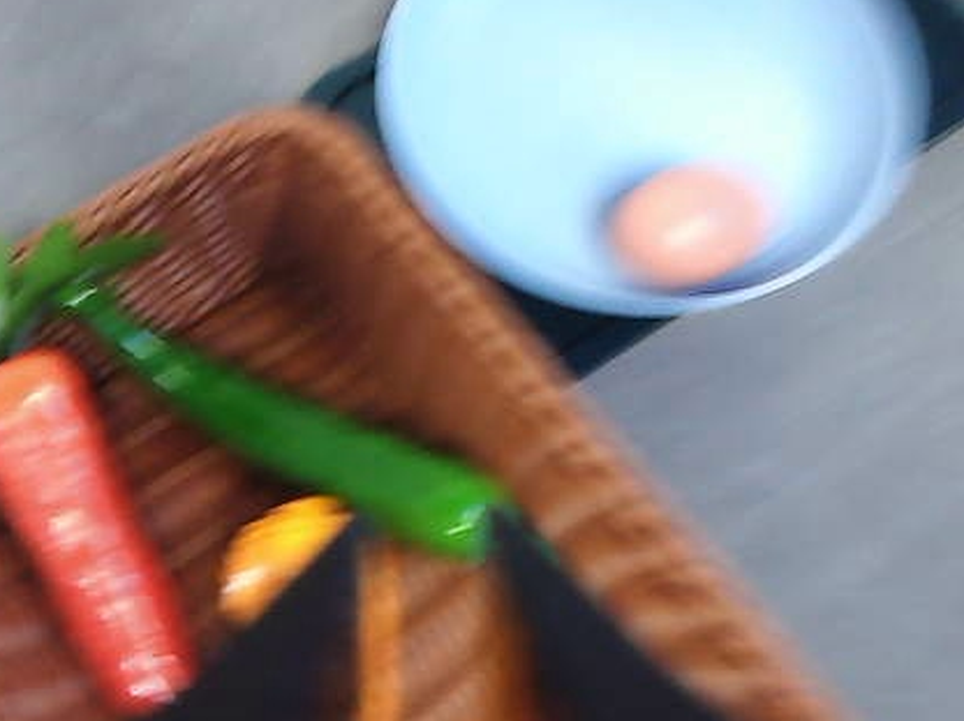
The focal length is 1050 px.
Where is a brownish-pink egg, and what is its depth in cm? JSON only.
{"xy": [687, 225], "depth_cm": 37.9}
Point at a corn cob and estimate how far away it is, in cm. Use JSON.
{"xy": [278, 551], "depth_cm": 31.4}
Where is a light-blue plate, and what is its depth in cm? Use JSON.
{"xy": [643, 26], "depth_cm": 45.8}
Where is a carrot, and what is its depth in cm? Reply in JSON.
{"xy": [75, 511], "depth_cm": 32.6}
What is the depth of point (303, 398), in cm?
36.4
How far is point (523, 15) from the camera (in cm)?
45.9
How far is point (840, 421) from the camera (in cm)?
39.1
